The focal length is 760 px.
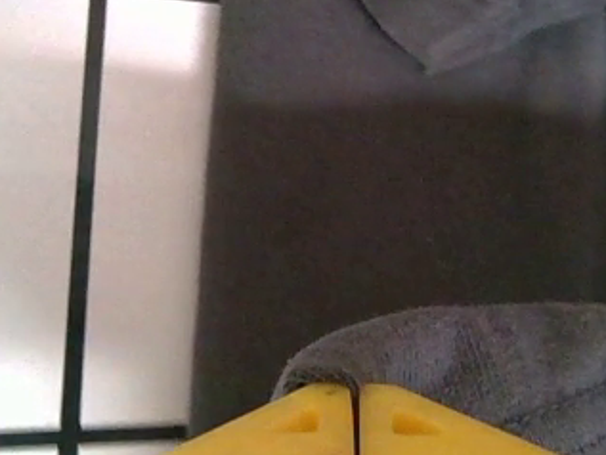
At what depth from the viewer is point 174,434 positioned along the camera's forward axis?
0.165 m

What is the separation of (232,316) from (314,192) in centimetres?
3.3

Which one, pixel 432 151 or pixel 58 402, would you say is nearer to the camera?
pixel 58 402

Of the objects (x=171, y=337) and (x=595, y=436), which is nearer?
(x=595, y=436)

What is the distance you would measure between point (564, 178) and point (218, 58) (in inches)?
3.63

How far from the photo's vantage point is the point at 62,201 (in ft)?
0.542

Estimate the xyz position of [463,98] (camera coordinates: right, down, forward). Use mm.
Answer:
(41, -33, 187)

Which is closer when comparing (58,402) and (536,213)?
(58,402)

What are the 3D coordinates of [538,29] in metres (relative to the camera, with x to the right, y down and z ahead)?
(0.062, -0.052, 0.191)

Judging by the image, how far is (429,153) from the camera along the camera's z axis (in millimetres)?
182

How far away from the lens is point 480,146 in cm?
18.6

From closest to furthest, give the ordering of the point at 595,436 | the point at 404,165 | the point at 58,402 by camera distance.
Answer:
the point at 595,436
the point at 58,402
the point at 404,165

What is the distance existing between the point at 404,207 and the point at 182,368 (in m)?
0.062

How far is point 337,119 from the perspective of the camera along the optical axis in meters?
0.177

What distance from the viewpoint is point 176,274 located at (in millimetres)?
169

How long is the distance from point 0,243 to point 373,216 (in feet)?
0.266

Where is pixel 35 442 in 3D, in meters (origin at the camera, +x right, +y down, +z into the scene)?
(-0.053, 0.043, 0.158)

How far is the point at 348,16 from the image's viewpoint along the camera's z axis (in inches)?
7.20

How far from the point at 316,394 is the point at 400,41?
11.7 cm

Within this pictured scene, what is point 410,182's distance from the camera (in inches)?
7.09

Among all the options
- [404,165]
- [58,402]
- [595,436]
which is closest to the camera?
[595,436]

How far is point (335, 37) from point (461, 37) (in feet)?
0.105

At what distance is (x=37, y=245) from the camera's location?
163 millimetres
